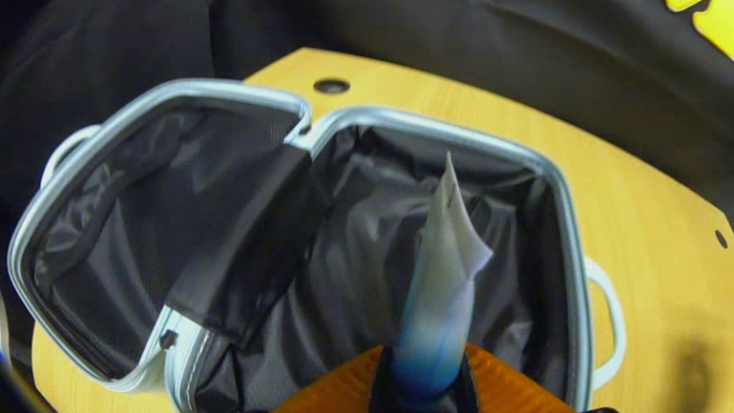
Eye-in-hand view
**Question:** camera-to-open suitcase near [353, 255] minus camera-to-tube near [439, 283], in centimeters? Roughly is fine. Say it as you would aloud.
**Answer:** Thirteen centimetres.

**Question:** Does the camera see the spot at [329, 41] at a greater distance than the spot at [321, 188]? Answer yes or no.
**Answer:** Yes.

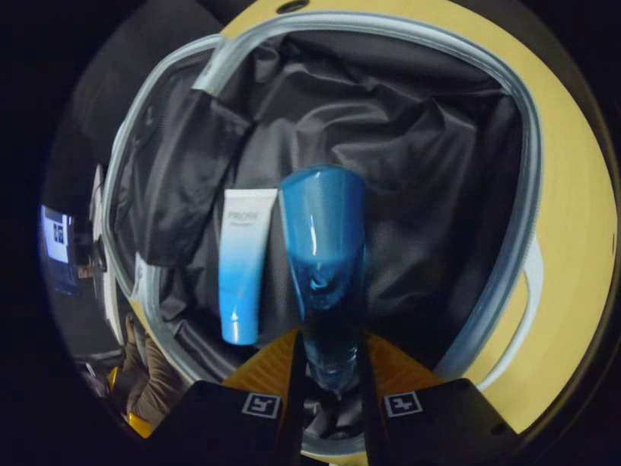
**Question:** camera-to-spot at [389, 107] minus camera-to-spot at [466, 156], in centimeters? Roughly is fine. Say it as you would aloud.
**Answer:** Two centimetres.

**Question:** Does the camera see the spot at [342, 363] at a greater distance than the tube near [243, 263]? Answer yes or no.
**Answer:** No.

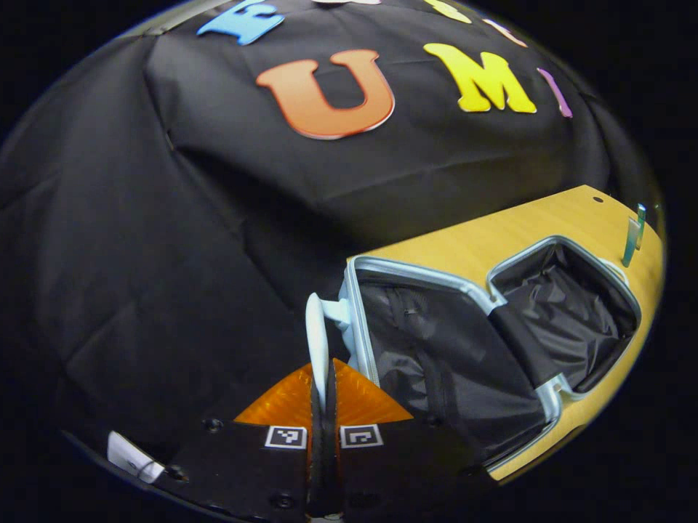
**Question:** Does the camera see the spot at [293, 219] at a greater distance than the spot at [169, 278]? Answer yes or no.
**Answer:** Yes.

